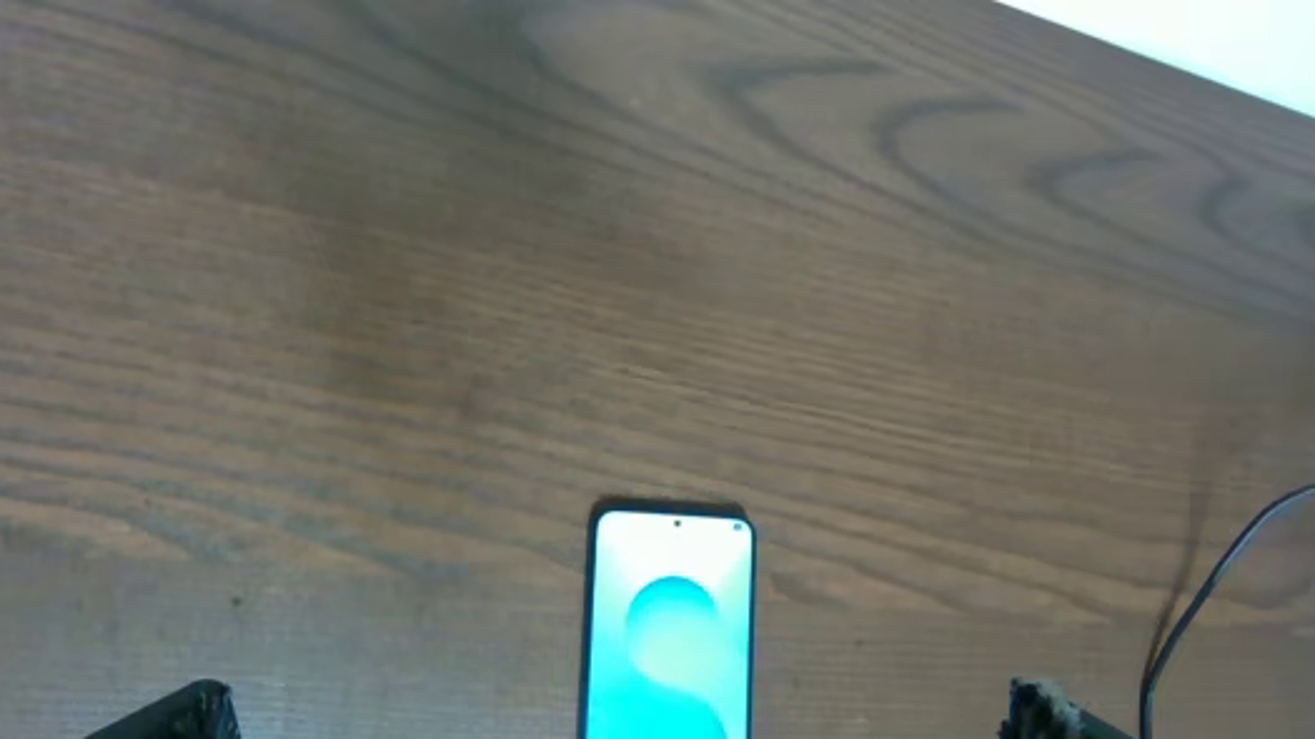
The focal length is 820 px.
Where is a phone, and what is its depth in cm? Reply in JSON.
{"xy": [670, 572], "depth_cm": 34.9}
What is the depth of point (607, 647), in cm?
33.6
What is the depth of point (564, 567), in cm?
34.2
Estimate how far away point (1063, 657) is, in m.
0.422
